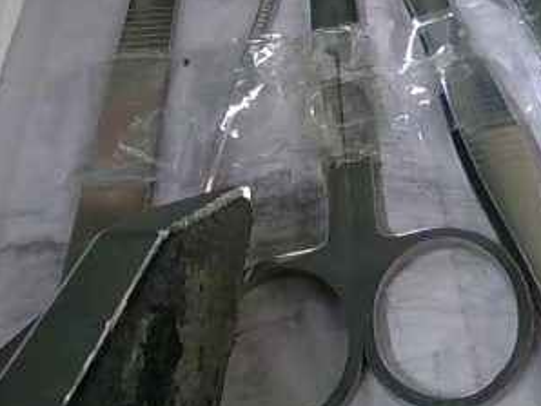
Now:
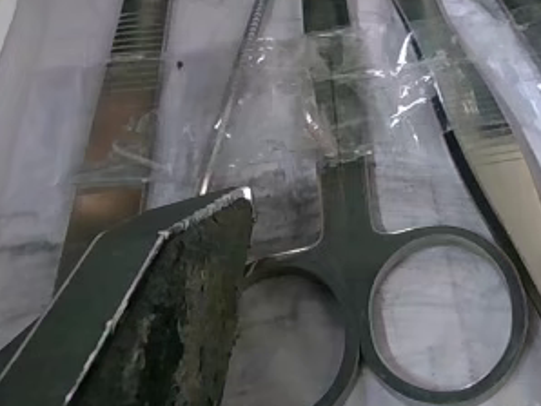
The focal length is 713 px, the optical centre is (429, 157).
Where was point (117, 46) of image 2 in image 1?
[123, 42]
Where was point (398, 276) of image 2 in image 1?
[403, 279]
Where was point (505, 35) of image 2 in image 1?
[515, 27]
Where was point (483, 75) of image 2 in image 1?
[491, 70]
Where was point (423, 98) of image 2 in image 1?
[430, 96]
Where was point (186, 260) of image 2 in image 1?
on the gripper
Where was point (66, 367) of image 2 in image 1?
on the gripper
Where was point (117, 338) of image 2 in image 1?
on the gripper
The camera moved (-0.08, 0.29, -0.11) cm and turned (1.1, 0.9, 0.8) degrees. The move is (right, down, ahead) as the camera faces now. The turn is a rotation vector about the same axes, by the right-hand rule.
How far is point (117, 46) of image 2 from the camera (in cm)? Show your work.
In image 1: (123, 42)
Lens distortion: small
Without the rotation = (123, 42) rotated by (-1.1, -0.9, -0.8) degrees = (109, 60)
Shift in y = 60 - 46 = 14 px
Pixels from centre = 60 - 157 = -97 px
Depth = (focal length · move down - pixels from centre · move ahead) / shift = (713 · 0.29 - (-97) · (-0.11)) / 14 = (206.77 - 10.67) / 14 = 196.1 / 14 = 14.0 cm
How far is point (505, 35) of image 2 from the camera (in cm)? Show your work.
In image 1: (515, 27)
Lens distortion: small
Without the rotation = (515, 27) rotated by (-1.1, -0.9, -0.8) degrees = (502, 40)
Shift in y = 40 - 35 = 5 px, too small to triangulate
Estimated depth ≈ 14.2 cm
